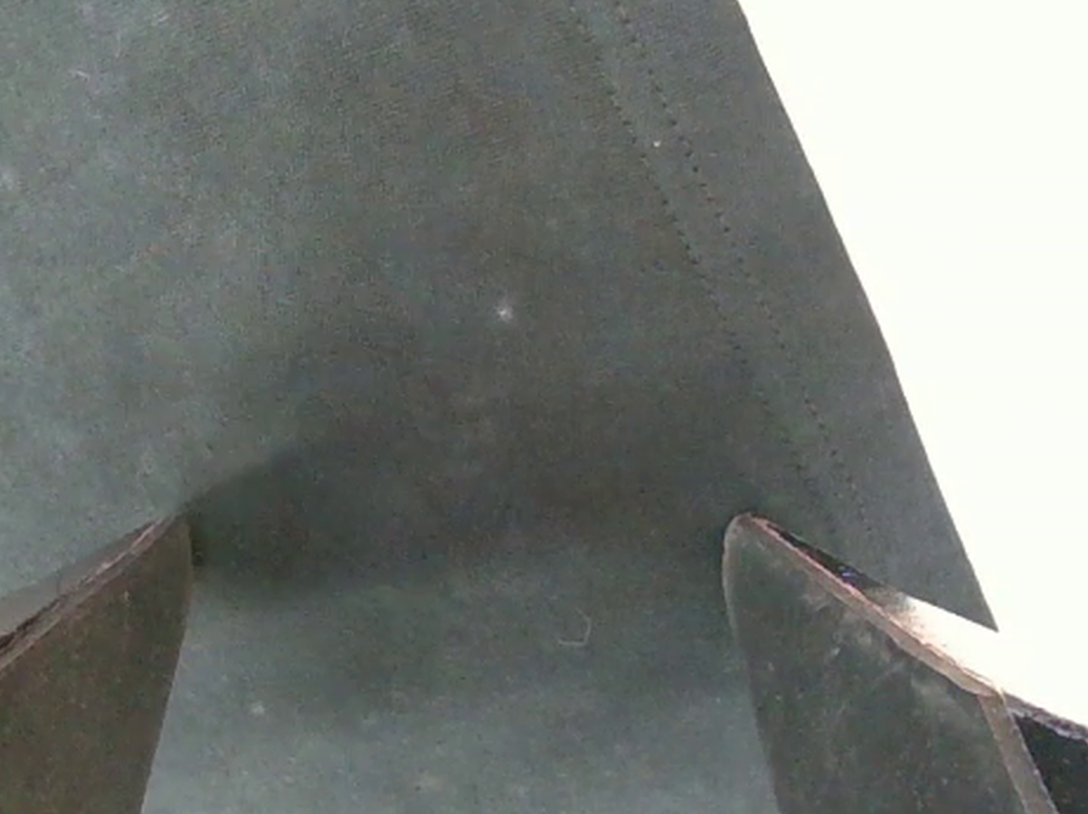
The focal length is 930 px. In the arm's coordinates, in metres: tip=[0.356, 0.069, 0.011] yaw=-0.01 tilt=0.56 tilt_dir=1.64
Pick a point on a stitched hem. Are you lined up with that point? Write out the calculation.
Stitched hem: at (709, 218)
Spot straight below the gripper: (456, 543)
Error right in the picture ≈ 0.035 m
Error up in the picture ≈ 0.051 m
Picture right, in the arm's axes = (cos(yaw), sin(yaw)) = (cos(-0.01), sin(-0.01)) = (1.000, -0.010)
Picture up, in the arm's axes = (-sin(yaw), cos(yaw)) = (0.010, 1.000)
Move = error right × picture right + error up × picture up = 0.035 × (1.000, -0.010) + 0.051 × (0.010, 1.000) = (0.036, 0.051) m
Target = tip + move = (0.356, 0.069) + (0.036, 0.051) = (0.392, 0.120) m
Length of the move = √(0.036² + 0.051²) = 0.062 m
Lined up (within 0.02 m)? 0.062 ≥ 0.02, so no
